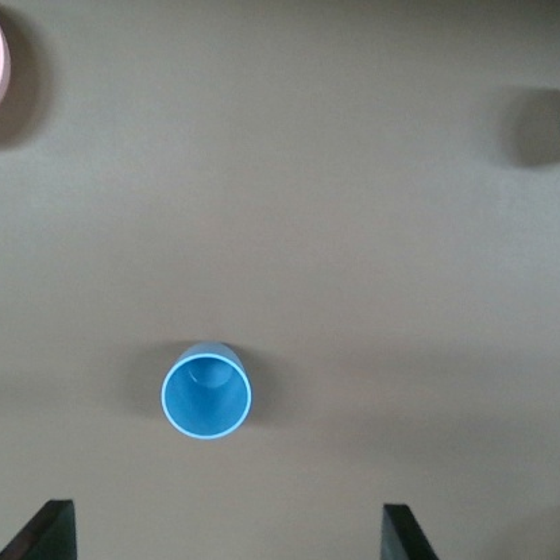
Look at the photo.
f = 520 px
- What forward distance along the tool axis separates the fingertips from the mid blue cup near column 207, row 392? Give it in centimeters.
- approx. 38.2 centimeters
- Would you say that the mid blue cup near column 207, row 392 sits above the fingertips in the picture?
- yes
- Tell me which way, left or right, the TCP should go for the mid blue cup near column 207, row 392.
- left
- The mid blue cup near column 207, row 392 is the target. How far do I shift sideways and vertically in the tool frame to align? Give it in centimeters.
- left by 4.9 centimeters / down by 5.4 centimeters
